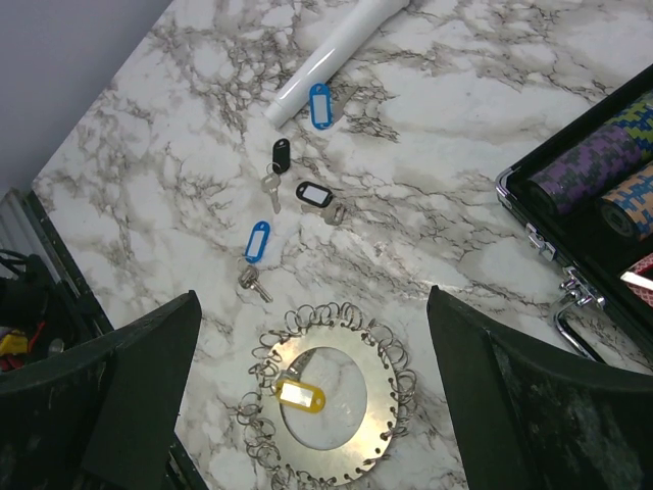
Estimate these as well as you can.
Q: Is the smooth white cylinder positioned on the right or on the left of the poker chip case at (572, 211), as seen in the image? Format: JSON
A: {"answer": "left"}
Q: As seen from the wrist camera, should the blue-tagged key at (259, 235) be pushed left or right so that it lines up with the gripper? Format: JSON
A: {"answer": "right"}
Q: To get to the smooth white cylinder, does the poker chip case at (572, 211) need to travel up or down in the frame? Format: JSON
A: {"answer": "up"}
Q: Suppose the blue-tagged key doesn't move. Would the poker chip case at (572, 211) have to travel farther from the camera or closer to the camera to reach it? Format: JSON
A: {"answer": "farther"}
Q: In the camera view, which way is the yellow tag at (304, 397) from the poker chip case at (572, 211): left or right? Format: JSON
A: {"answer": "left"}
Q: In the image, to move the yellow tag to the poker chip case at (572, 211), is the direction down or up? Format: JSON
A: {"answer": "up"}
Q: Is the yellow tag down or up from the blue-tagged key, going by the image? Format: JSON
A: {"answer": "down"}
Q: What depth direction, closer to the camera or farther from it, takes the poker chip case at (572, 211) to the smooth white cylinder? Format: JSON
A: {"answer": "farther"}
